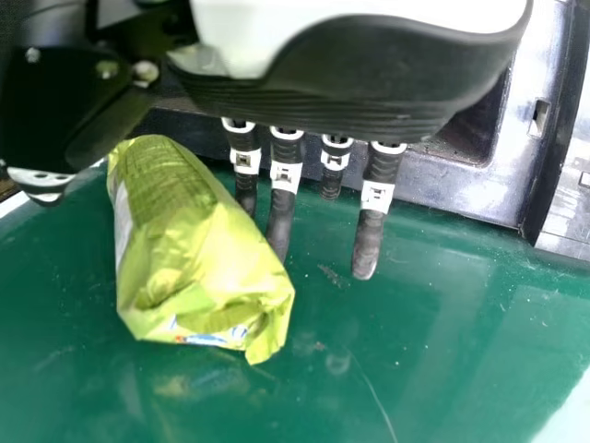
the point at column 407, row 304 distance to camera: 6 in
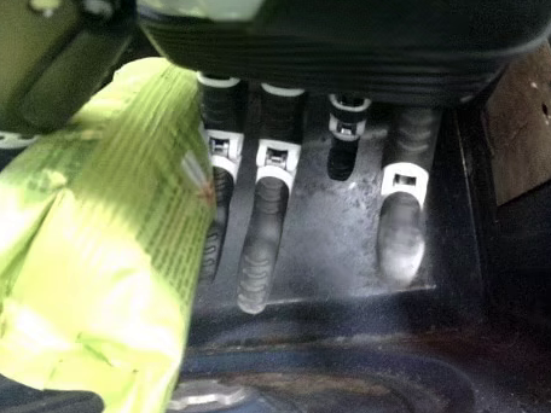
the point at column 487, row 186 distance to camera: 10 in
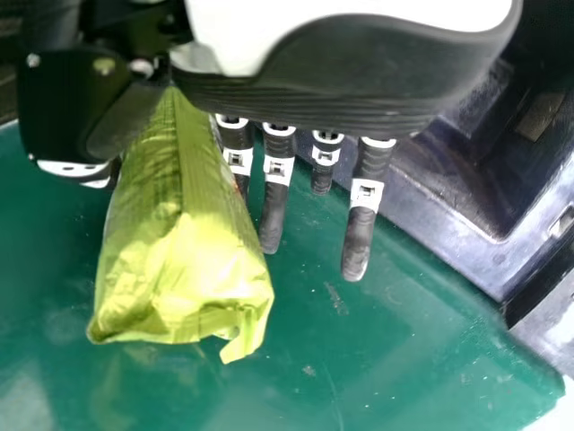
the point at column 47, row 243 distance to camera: 4 in
